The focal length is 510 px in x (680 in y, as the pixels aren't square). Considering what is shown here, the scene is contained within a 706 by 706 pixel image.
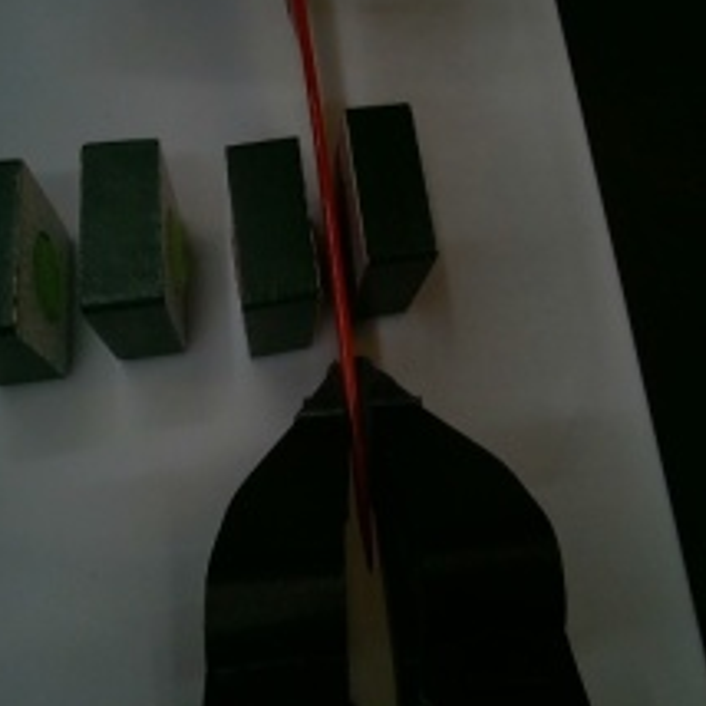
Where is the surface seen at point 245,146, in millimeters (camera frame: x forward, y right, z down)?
(131, -28, -40)

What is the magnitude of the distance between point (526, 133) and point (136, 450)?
155 millimetres

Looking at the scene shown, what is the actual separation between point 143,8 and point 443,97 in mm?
111

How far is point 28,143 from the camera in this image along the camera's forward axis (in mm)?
163

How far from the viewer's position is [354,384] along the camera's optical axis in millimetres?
132

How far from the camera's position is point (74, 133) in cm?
16.5

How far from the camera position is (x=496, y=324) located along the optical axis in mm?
169

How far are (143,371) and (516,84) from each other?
15.3 cm

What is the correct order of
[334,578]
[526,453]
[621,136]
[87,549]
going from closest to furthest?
[334,578], [87,549], [526,453], [621,136]

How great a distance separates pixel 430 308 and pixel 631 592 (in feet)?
0.292

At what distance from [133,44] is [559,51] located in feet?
0.520

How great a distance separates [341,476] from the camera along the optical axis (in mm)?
93

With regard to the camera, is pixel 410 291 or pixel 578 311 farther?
pixel 578 311

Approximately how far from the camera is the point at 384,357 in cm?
16.2

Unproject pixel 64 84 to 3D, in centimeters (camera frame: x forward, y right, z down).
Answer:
(16.8, -9.8, -6.9)

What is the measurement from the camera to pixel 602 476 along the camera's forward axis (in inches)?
6.42

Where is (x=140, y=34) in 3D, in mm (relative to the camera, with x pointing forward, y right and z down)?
(175, -75, -85)

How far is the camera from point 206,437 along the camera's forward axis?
0.151m

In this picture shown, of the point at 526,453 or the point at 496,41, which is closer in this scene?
the point at 526,453

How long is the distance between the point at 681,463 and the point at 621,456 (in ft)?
0.068

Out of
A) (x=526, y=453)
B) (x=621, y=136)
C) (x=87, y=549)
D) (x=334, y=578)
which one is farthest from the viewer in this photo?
(x=621, y=136)

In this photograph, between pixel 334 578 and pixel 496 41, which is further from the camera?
pixel 496 41

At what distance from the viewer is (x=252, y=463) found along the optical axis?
151 mm
